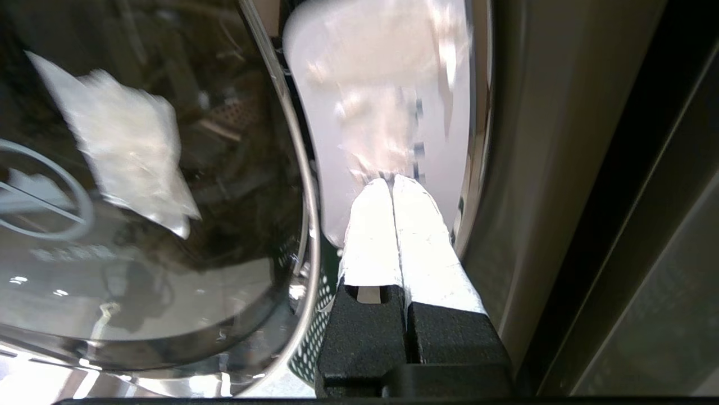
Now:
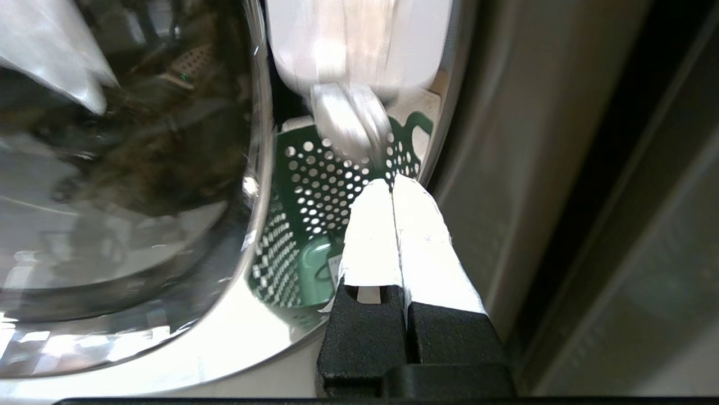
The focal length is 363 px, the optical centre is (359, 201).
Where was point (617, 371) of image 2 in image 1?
out of view
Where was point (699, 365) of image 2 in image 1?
out of view
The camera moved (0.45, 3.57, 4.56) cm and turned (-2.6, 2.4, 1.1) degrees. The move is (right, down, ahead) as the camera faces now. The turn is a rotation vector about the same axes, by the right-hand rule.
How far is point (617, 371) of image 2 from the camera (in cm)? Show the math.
Same point in image 1: out of view, so can't triangulate
Depth ≈ 26.3 cm
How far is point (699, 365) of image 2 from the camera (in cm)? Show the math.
Same point in image 1: out of view, so can't triangulate
Depth ≈ 22.7 cm
